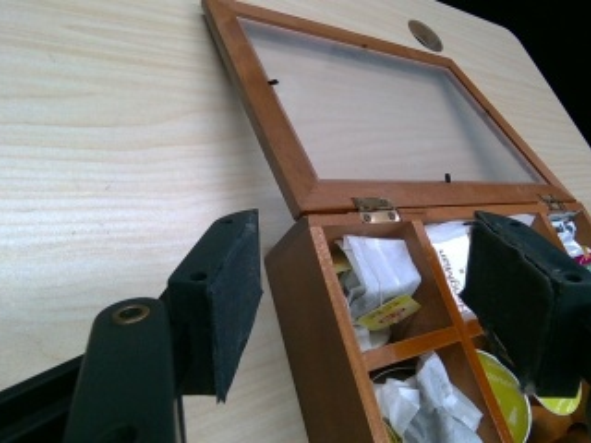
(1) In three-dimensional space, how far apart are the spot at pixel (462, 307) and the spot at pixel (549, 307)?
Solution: about 6.1 inches
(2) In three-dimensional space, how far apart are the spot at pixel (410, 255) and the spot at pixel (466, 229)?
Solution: about 2.3 inches
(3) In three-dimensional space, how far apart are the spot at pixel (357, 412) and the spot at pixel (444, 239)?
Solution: about 4.7 inches
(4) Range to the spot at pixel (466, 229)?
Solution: about 9.3 inches
